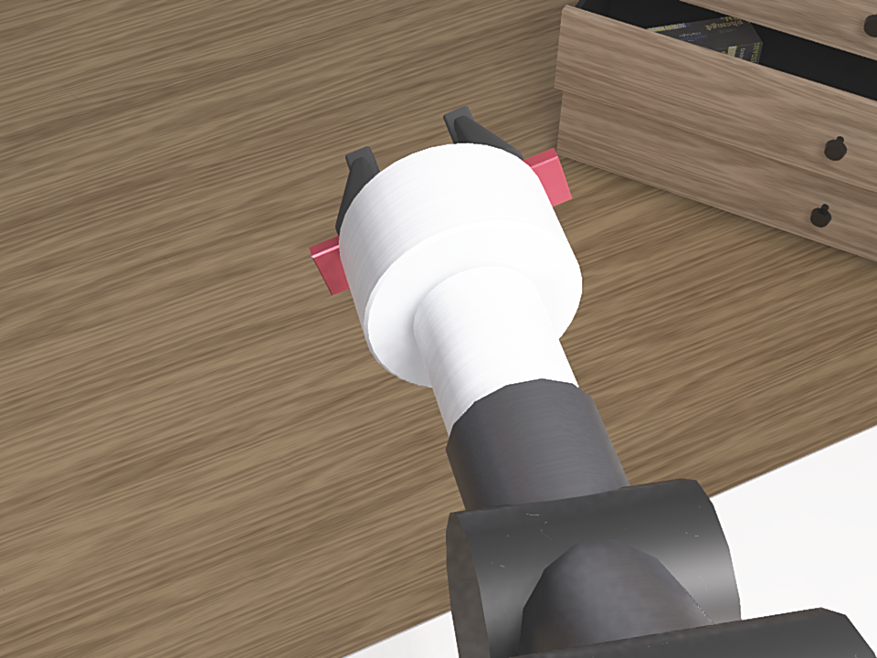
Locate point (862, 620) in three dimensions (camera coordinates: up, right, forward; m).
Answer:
(-0.151, 0.220, 0.884)

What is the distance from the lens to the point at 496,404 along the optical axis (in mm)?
530

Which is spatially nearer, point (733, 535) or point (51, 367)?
point (733, 535)

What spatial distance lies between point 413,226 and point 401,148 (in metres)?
1.844

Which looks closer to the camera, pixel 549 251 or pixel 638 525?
pixel 638 525

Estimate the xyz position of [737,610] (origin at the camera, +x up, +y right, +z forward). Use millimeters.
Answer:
(-79, 83, 476)

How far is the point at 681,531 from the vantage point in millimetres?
482

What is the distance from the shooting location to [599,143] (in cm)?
232.9

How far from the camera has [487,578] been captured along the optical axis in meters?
0.470

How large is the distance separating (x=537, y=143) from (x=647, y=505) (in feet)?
6.413

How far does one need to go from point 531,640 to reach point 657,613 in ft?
0.165

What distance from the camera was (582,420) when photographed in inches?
20.76

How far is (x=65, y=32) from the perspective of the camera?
8.376ft

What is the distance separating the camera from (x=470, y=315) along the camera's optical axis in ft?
1.841

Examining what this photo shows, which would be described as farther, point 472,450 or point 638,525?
point 472,450

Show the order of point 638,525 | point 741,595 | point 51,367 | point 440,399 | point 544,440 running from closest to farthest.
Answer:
point 638,525
point 544,440
point 440,399
point 741,595
point 51,367

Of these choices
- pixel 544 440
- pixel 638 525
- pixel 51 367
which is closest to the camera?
pixel 638 525

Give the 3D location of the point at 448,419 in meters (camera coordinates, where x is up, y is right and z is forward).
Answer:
(-0.029, 0.003, 0.552)

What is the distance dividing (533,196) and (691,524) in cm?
15.3

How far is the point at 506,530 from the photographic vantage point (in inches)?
18.98

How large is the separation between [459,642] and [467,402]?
7.5 centimetres

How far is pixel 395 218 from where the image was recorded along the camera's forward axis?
0.580 m

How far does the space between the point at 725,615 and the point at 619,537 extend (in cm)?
3.6
